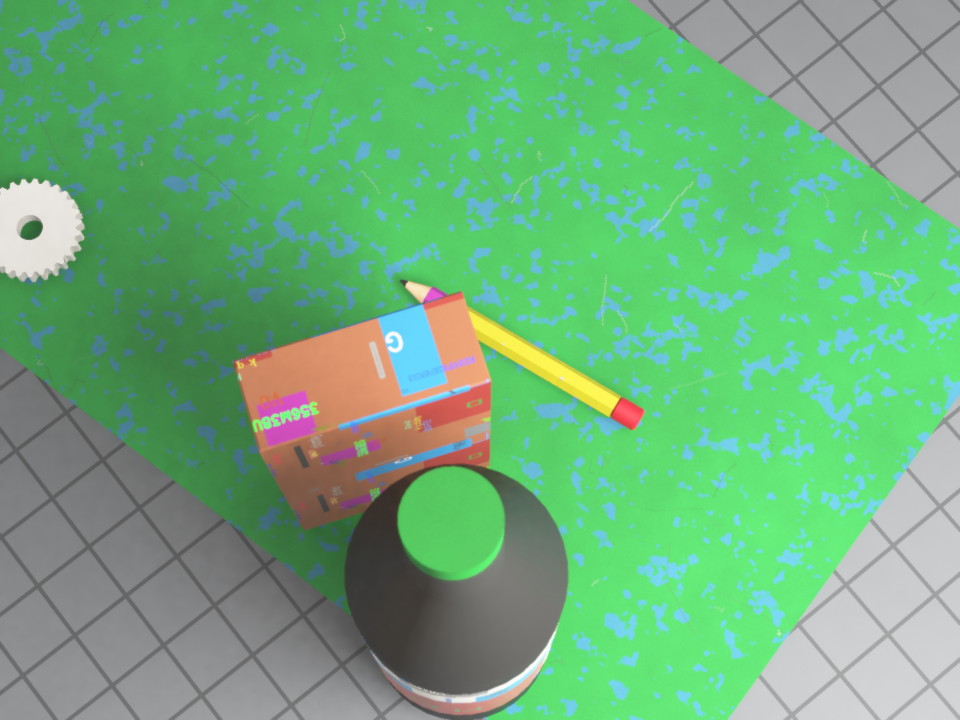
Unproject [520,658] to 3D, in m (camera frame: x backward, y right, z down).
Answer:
(-0.644, 0.013, 0.099)

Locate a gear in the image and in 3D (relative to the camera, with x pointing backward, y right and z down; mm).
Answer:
[52,236], at (-871, -192, -55)

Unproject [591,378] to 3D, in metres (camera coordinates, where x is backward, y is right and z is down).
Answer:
(-0.863, 0.050, 0.008)

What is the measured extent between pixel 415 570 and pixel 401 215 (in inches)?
13.09

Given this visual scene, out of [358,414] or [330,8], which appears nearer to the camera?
[358,414]

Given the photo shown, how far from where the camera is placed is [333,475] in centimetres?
75.3

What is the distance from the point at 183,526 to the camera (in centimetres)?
84.8

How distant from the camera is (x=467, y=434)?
0.76 meters

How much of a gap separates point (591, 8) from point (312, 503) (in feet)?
0.91

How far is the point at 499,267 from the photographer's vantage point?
875mm

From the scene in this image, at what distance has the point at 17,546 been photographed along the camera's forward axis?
0.85 m

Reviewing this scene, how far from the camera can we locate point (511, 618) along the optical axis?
2.046 feet

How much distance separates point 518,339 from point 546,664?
14.3 centimetres

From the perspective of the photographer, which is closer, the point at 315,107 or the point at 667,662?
the point at 667,662

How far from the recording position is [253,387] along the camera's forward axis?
68.0 centimetres

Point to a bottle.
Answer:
[457,588]

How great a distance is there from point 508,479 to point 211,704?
0.776 feet

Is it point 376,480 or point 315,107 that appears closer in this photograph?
point 376,480

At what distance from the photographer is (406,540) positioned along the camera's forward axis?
54.2 cm
